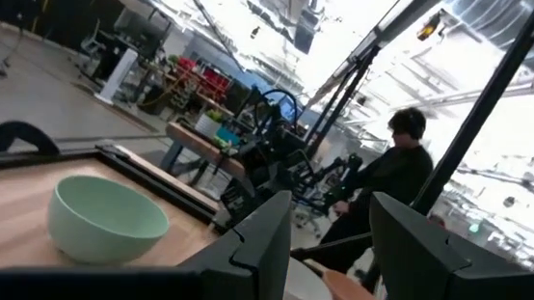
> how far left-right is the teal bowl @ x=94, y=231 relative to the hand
0.253 m left
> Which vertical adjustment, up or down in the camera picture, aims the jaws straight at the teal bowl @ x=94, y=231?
Down
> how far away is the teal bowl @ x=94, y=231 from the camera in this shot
0.352 m
